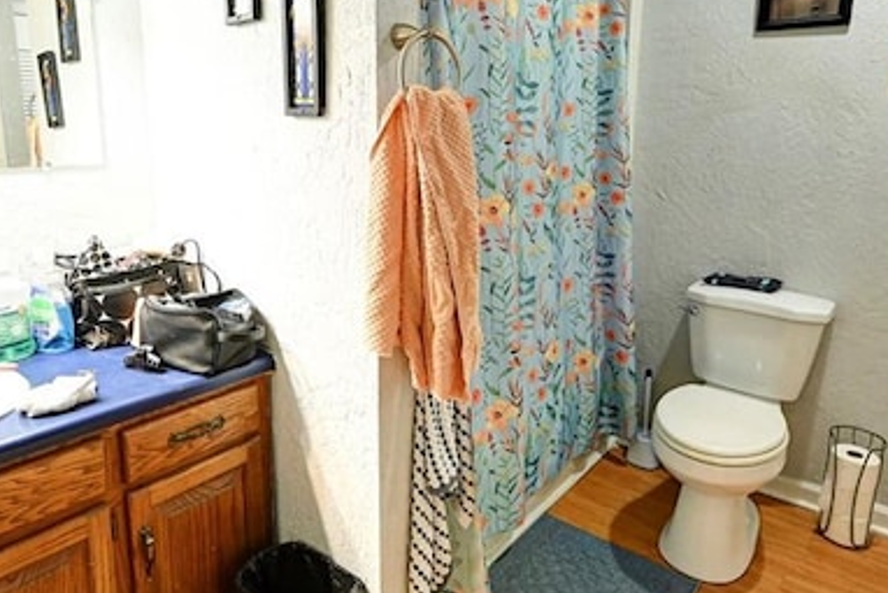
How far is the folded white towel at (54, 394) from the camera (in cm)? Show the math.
Edges: (19, 407), (98, 386)
Actual span: about 15.5 cm
Apparent span = sqrt((98 - 19)^2 + (407 - 386)^2) = 82 px
Focal length: about 580 px
Distance = focal length * actual span / apparent span = 580 * 15.5 / 82 = 109.6 cm
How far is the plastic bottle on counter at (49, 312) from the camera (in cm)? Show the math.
Edges: (49, 271), (62, 352)
Actual span: about 19.8 cm
Apparent span = sqrt((62 - 49)^2 + (352 - 271)^2) = 82 px
Distance = focal length * actual span / apparent span = 580 * 19.8 / 82 = 140.0 cm
